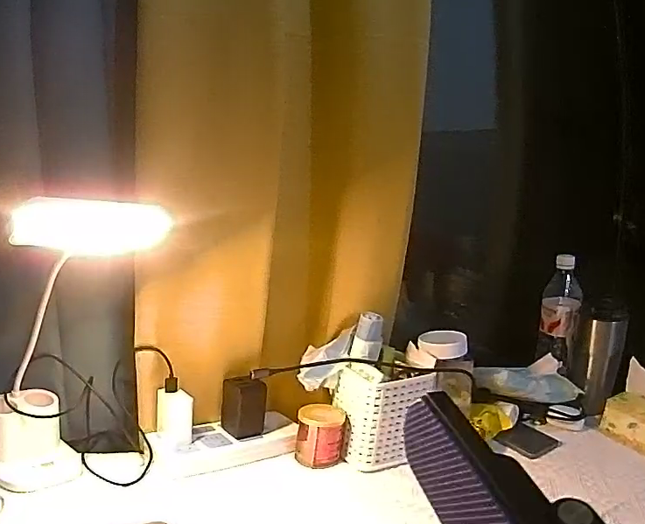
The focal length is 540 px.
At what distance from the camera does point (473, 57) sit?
3.808 ft

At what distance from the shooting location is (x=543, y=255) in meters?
1.213

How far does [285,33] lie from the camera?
506 mm

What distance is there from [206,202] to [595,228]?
3.245ft

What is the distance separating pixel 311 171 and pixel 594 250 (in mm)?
843

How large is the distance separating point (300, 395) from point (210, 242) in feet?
0.824

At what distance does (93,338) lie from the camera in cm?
53.7

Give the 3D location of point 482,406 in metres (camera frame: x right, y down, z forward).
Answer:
(0.222, 0.189, 0.683)

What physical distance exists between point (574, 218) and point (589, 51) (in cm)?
39.2

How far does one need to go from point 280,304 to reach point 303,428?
0.492ft

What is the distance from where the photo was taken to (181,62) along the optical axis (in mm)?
494

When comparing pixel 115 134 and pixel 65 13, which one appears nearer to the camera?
pixel 65 13

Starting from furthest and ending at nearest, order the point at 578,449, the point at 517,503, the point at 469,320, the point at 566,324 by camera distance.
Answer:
the point at 469,320, the point at 566,324, the point at 578,449, the point at 517,503

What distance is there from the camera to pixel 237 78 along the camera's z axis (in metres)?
0.514

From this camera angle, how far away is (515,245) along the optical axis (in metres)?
1.208

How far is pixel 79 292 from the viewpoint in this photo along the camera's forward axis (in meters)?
0.512

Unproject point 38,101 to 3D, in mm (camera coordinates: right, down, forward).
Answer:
(-255, -150, 425)

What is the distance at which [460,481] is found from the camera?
0.302 ft

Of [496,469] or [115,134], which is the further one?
[115,134]

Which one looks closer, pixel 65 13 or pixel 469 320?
pixel 65 13

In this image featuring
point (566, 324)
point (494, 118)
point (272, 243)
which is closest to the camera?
point (272, 243)

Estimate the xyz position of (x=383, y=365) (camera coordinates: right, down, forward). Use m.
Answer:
(0.074, 0.119, 0.617)

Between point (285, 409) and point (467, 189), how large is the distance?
2.240 ft
